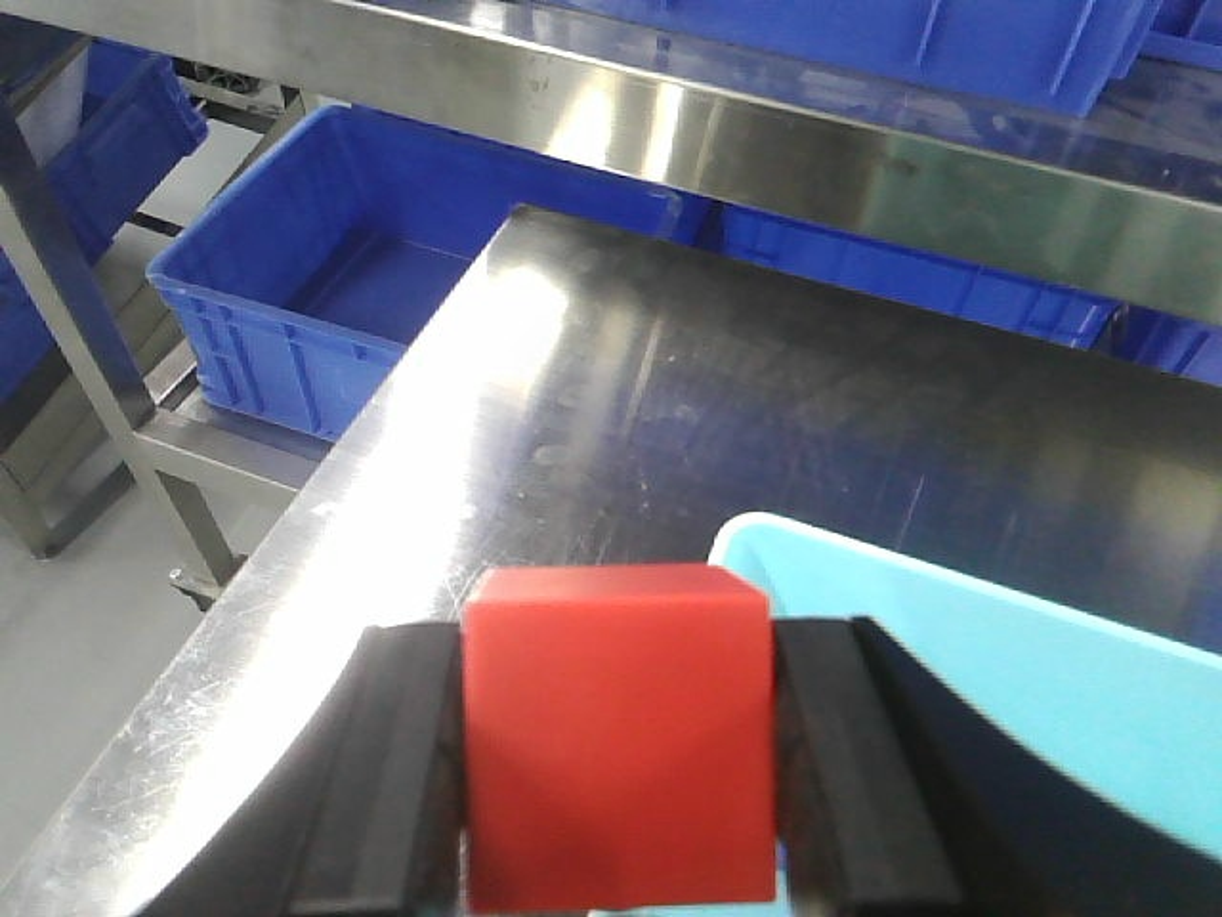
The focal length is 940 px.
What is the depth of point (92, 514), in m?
1.306
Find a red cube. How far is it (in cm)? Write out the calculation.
Pixel: (617, 682)
Edge pixels: (467, 741), (772, 733)
Span in the image = √((772 − 467)² + (741 − 733)²) = 305 px
Real span ≈ 3.3 cm
Distance = focal length × real span / span in the image = 940 × 3.3 / 305 = 10.2 cm
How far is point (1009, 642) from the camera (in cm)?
29.6
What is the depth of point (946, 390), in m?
0.466
